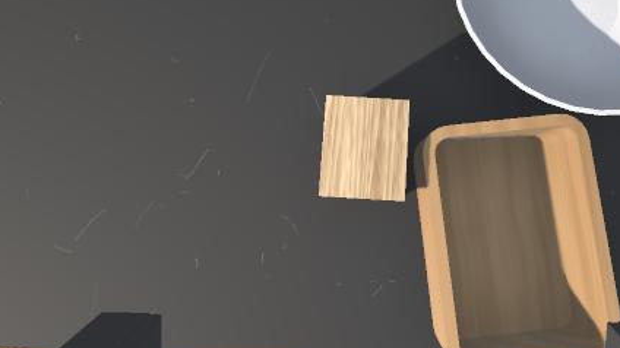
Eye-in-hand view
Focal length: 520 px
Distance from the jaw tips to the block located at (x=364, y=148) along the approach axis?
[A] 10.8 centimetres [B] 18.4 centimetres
B
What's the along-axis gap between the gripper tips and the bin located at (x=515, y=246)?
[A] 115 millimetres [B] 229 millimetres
B
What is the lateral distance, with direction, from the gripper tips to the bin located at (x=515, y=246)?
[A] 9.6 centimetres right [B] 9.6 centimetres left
A
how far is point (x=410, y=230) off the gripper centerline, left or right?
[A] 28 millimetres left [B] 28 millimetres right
B
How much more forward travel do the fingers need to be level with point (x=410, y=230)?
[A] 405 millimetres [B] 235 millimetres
B
